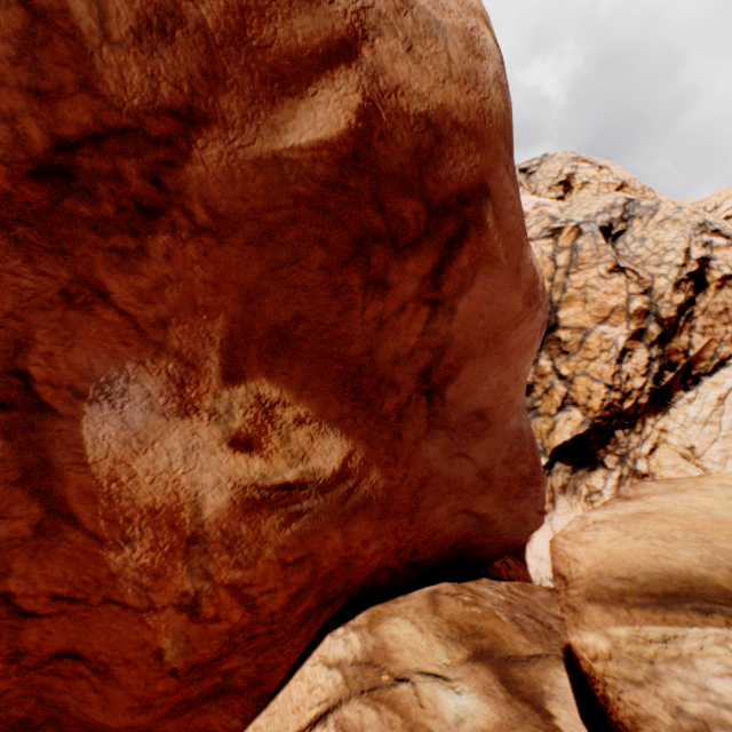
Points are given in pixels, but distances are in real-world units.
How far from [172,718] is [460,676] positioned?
4.00m

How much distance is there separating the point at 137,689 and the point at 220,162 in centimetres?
647

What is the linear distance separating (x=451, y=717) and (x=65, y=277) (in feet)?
19.9

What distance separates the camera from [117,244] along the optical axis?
12.0 ft

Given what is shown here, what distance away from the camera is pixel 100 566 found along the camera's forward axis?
4.19 m

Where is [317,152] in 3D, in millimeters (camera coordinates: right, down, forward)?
(-516, -2263, 3883)

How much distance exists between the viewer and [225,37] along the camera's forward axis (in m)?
3.41

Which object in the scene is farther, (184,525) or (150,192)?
(184,525)

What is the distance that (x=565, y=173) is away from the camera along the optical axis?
62250 millimetres

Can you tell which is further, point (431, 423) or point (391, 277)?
point (431, 423)

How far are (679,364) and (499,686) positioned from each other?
82.5 ft

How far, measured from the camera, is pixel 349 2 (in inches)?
146

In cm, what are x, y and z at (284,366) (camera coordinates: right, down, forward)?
(-105, 1, 471)

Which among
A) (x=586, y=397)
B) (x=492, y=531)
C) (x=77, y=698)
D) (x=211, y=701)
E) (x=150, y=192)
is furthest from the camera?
(x=586, y=397)

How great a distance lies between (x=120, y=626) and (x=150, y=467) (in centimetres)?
219

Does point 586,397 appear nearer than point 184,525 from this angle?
No

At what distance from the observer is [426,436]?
19.6ft

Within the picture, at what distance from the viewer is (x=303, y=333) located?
15.5 ft

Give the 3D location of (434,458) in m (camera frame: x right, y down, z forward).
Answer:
(1.15, 1.55, 6.16)

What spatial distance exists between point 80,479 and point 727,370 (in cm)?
3094

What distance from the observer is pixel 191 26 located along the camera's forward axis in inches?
131

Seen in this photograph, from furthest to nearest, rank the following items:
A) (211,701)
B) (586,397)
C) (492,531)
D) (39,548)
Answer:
(586,397), (492,531), (211,701), (39,548)

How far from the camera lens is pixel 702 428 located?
22047mm
